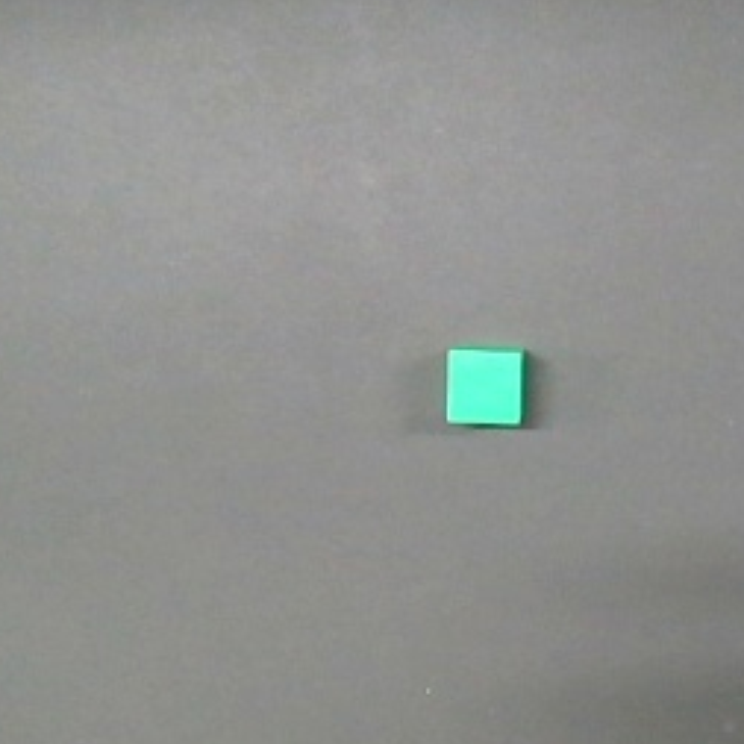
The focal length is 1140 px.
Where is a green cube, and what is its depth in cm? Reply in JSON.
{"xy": [483, 374], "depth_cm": 55.3}
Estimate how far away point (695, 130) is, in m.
0.556
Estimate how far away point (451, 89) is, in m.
0.558
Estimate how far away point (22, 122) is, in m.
0.569
